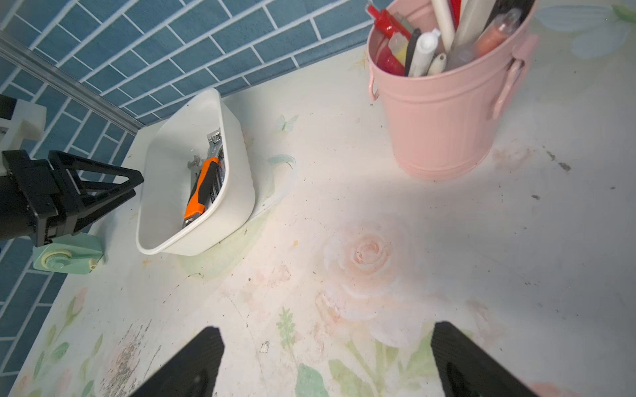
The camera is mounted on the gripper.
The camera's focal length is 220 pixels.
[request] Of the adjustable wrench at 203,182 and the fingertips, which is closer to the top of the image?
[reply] The adjustable wrench at 203,182.
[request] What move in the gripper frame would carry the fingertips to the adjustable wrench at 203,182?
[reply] Left 180 millimetres, down 37 millimetres, forward 254 millimetres.
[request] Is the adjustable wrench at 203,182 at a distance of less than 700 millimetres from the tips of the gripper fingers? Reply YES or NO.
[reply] YES.
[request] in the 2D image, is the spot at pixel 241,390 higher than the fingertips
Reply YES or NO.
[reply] NO.
